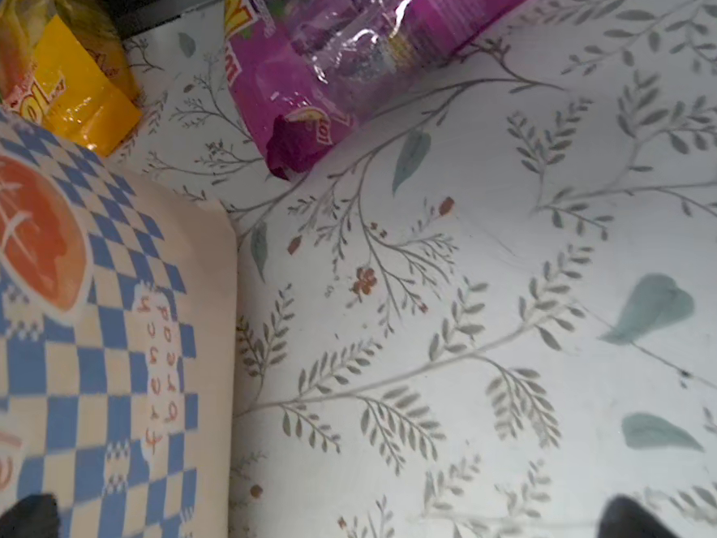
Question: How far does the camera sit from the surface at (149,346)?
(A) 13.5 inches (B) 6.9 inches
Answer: (B)

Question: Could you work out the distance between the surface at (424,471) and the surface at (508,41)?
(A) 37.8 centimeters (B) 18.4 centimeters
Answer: (B)

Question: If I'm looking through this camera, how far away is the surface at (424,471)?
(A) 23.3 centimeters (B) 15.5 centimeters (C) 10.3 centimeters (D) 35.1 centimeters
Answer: (A)

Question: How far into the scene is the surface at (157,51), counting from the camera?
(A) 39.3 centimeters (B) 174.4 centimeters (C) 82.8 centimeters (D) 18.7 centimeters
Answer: (A)

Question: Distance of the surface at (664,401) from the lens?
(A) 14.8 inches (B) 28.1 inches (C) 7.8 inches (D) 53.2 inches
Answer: (C)

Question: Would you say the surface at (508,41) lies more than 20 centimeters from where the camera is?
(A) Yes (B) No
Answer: (A)

